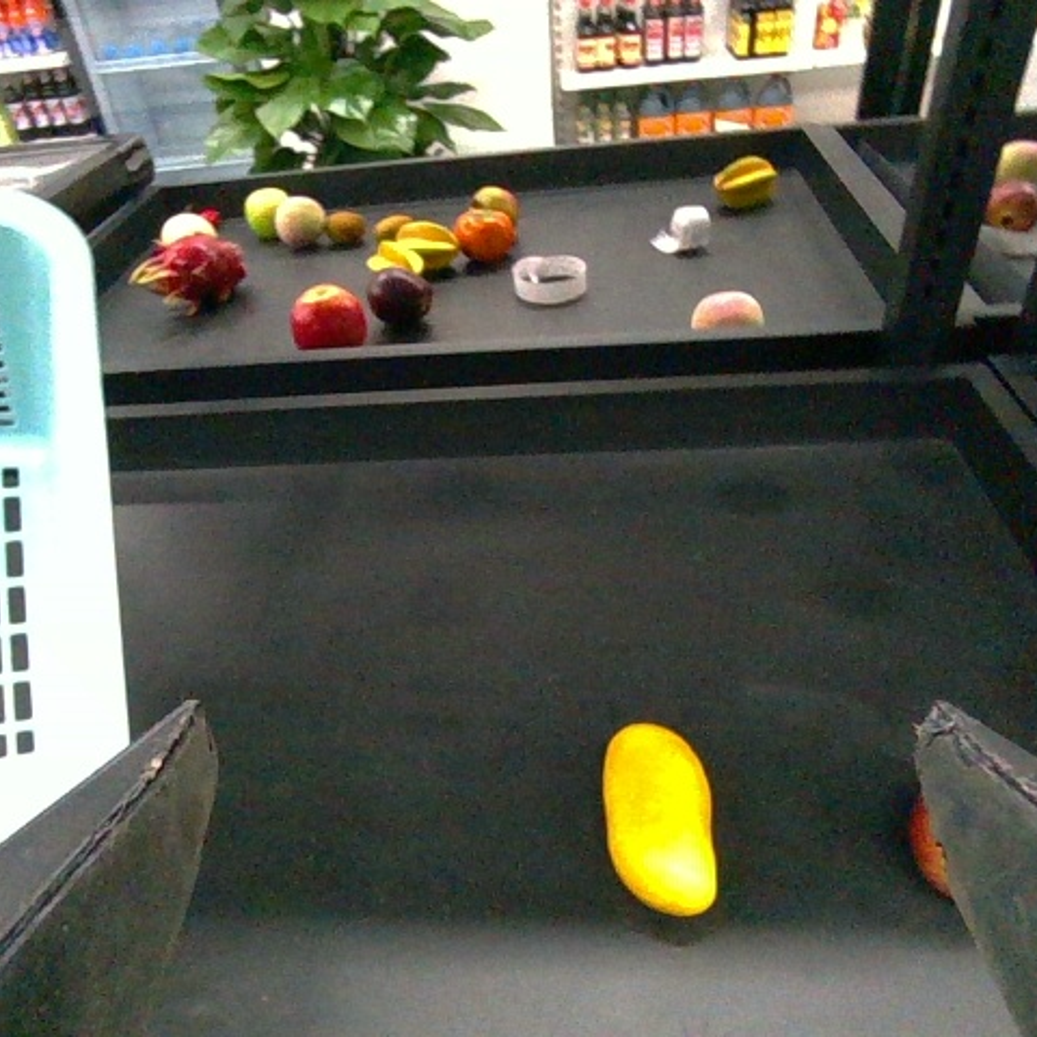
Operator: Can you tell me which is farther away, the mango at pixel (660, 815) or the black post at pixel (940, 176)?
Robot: the black post
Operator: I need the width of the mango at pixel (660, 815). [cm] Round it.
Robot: roughly 6 cm
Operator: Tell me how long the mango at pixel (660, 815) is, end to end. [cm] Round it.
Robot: roughly 12 cm
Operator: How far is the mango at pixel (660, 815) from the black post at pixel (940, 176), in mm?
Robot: roughly 577 mm
